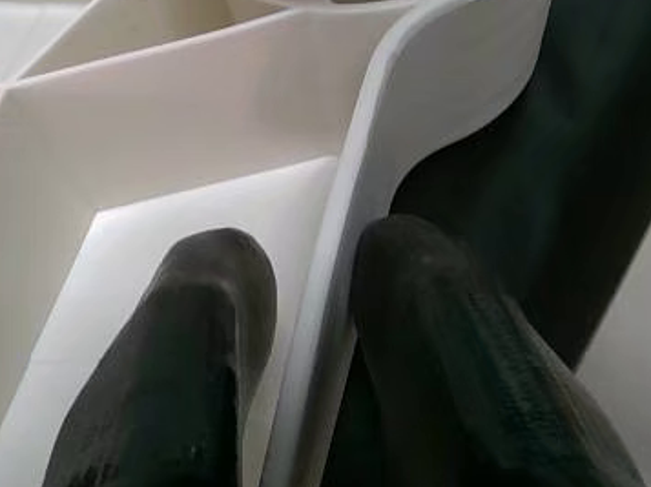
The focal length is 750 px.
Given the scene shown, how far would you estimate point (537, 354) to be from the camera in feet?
0.234

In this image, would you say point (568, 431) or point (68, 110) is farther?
point (68, 110)

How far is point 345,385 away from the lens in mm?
102

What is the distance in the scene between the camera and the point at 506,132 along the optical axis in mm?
142

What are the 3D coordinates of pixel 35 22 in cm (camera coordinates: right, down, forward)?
(-6.6, -5.1, 16.5)

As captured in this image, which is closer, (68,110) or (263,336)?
(263,336)

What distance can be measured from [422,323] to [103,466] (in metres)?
0.032

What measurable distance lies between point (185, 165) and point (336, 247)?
52mm

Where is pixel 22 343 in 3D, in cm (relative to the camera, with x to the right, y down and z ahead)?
(-5.2, 1.7, 12.6)

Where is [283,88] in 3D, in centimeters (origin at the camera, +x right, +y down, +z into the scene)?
(-0.7, -2.5, 12.2)

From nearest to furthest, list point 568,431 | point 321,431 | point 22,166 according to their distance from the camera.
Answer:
point 568,431 → point 321,431 → point 22,166

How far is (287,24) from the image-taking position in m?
0.112

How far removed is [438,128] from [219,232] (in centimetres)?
4.3

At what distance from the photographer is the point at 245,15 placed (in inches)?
4.98

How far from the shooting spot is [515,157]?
14.0cm

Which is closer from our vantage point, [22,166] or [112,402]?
[112,402]

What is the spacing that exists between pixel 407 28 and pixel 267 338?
0.148ft

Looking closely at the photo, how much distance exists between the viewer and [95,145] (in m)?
0.130

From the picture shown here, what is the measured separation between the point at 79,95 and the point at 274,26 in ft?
0.121

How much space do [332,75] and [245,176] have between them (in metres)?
0.028

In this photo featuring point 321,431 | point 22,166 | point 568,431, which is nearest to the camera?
point 568,431

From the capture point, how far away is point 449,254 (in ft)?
0.275

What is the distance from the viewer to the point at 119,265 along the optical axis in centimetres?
13.3
